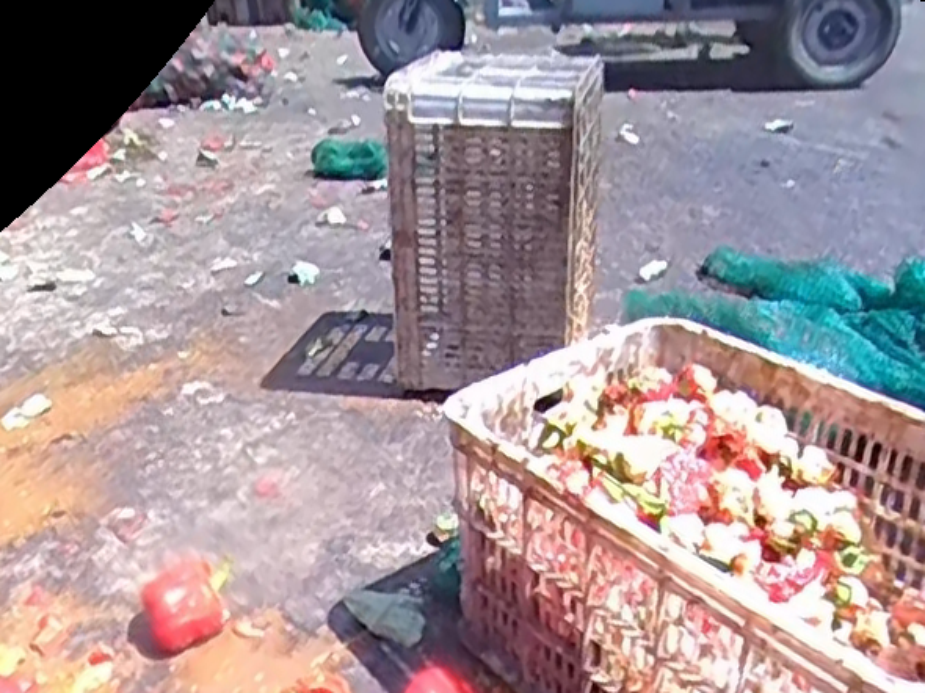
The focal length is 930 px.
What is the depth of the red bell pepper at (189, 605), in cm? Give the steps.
Edges: (184, 557), (184, 650)
True size ≈ 10.6 cm
Size in pixels = 650 − 557 = 93 px
Depth = focal length × true size ÷ size in pixels = 930 × 10.6 ÷ 93 = 106.0 cm
